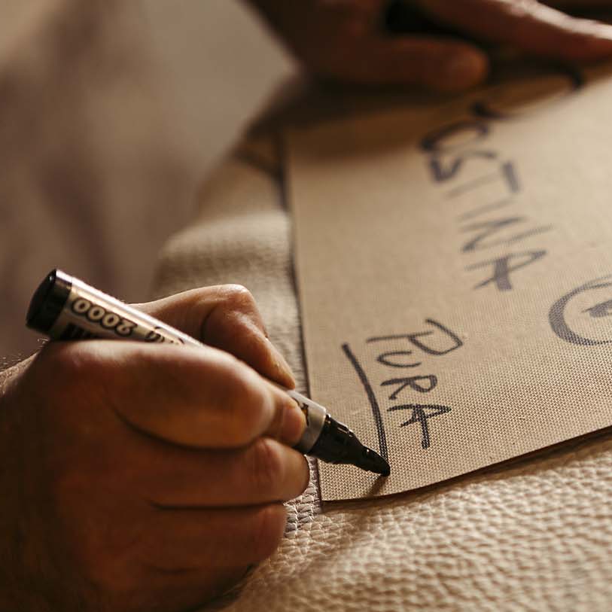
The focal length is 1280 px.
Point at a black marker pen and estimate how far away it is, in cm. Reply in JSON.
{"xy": [126, 321], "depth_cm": 41.5}
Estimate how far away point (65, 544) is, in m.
0.40
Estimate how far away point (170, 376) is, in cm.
39.1
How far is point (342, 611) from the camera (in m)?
0.40
